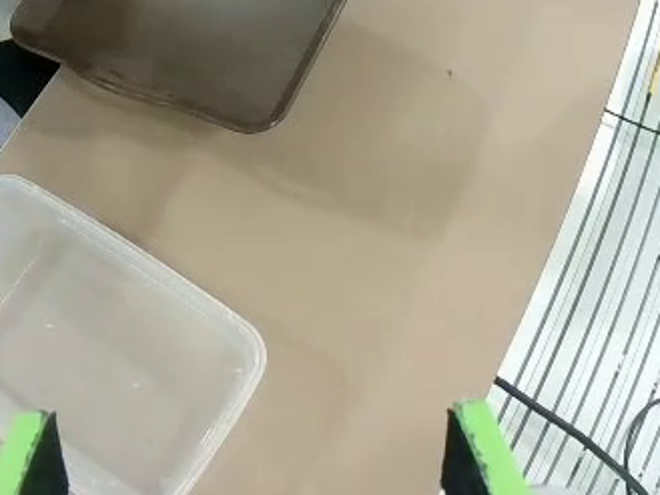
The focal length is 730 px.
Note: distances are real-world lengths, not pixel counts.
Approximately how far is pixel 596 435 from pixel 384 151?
0.442 meters

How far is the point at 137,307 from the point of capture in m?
0.719

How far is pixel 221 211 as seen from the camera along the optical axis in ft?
2.475

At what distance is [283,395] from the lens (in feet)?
2.314

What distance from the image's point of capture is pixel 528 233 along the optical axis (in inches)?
30.31

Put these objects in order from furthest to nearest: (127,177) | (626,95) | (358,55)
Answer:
(626,95) → (358,55) → (127,177)

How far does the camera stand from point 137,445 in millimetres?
680

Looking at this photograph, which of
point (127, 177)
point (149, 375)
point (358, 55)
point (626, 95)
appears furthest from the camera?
point (626, 95)

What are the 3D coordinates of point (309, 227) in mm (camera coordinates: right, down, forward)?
(-21, -21, 756)

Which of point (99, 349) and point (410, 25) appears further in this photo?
point (410, 25)

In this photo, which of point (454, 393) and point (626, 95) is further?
point (626, 95)

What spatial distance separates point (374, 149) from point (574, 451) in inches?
17.42

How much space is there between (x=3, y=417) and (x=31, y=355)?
0.340 feet

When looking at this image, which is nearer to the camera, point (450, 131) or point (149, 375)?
point (149, 375)

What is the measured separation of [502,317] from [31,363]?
0.490 meters

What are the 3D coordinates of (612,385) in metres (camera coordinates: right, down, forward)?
(0.361, 0.178, 0.865)

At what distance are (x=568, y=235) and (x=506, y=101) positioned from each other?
0.214 meters

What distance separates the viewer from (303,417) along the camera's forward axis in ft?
2.298

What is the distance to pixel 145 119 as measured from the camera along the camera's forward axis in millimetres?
781

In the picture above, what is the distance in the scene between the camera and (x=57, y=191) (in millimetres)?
750

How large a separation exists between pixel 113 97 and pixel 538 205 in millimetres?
494

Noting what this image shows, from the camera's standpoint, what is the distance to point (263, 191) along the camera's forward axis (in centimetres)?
76.4

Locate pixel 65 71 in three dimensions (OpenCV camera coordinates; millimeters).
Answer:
(-310, -207, 794)
